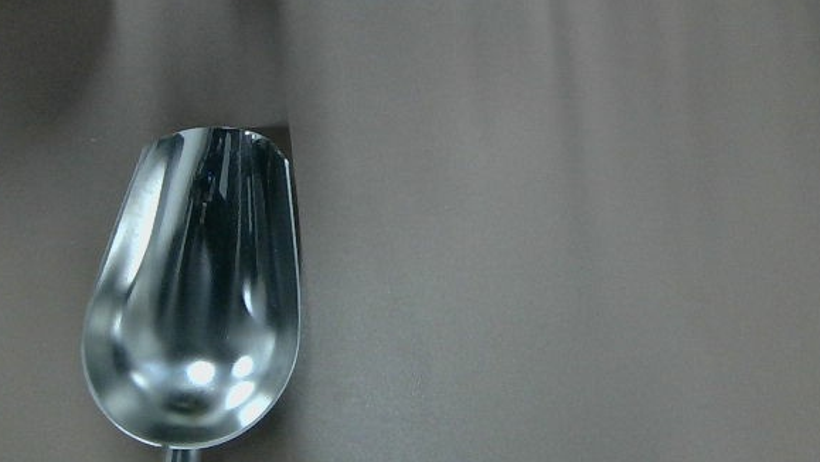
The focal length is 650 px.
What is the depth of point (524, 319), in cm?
34.9
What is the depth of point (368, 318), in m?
0.342
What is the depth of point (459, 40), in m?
0.345
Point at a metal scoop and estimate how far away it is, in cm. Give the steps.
Location: (196, 295)
Endpoints: (88, 306), (300, 306)
Span in pixels = 300 - 88 = 212 px
True span ~ 9.6 cm
Depth = focal length * true span / span in pixels = 650 * 9.6 / 212 = 29.4 cm
